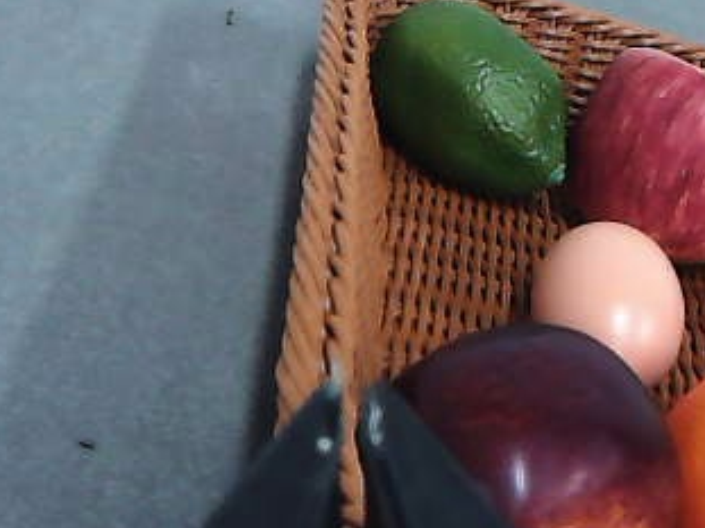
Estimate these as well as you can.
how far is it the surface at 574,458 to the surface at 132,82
24.8 cm
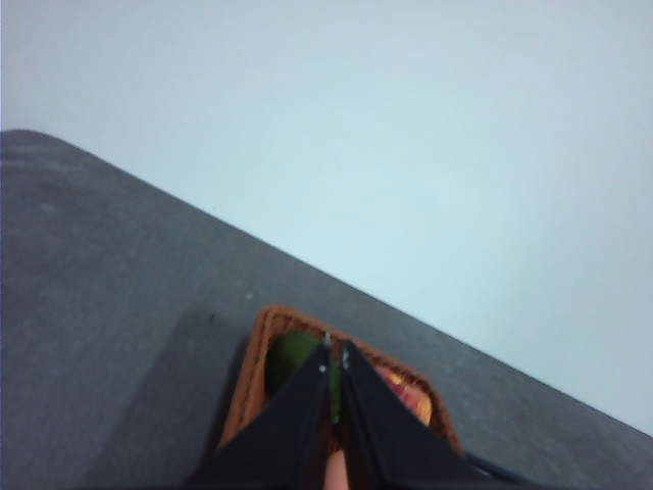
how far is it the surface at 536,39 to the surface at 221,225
53.6 cm
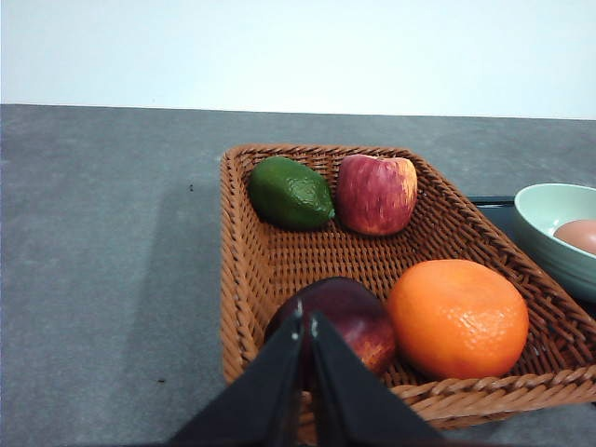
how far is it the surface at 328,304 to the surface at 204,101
55.4 cm
